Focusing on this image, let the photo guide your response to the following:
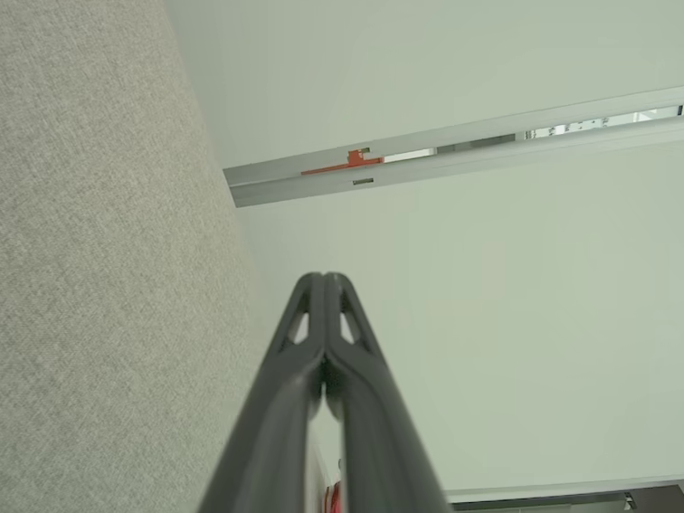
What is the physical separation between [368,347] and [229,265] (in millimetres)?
313

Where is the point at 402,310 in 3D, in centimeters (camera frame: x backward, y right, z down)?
(-89.0, 11.9, 10.8)

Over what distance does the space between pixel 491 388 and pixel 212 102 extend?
82.2cm

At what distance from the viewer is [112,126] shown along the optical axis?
0.784 ft

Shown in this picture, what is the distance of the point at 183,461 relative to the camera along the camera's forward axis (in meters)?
0.265

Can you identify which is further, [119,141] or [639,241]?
[639,241]

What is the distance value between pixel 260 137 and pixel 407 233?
30.6 centimetres

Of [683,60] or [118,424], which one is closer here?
[118,424]

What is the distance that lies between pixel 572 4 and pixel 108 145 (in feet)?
2.085

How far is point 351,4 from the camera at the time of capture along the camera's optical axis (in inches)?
24.16

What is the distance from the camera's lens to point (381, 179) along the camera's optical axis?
0.748 meters

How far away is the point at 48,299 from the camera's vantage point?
0.181m

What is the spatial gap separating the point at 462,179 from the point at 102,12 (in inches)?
23.64

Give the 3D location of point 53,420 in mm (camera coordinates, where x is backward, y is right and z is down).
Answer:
(-176, -123, 70)

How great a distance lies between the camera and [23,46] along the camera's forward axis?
184 millimetres

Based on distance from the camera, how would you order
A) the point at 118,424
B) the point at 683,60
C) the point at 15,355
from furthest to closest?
the point at 683,60, the point at 118,424, the point at 15,355

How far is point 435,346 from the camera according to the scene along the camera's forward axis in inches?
36.78

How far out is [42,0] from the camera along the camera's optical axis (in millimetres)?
199

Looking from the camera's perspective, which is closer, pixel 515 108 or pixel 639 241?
pixel 515 108

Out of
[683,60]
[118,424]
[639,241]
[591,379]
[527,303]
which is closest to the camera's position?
[118,424]

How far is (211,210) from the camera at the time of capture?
1.170ft

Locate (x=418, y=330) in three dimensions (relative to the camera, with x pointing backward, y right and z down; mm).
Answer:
(-915, 156, 152)

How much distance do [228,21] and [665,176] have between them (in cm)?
71.7
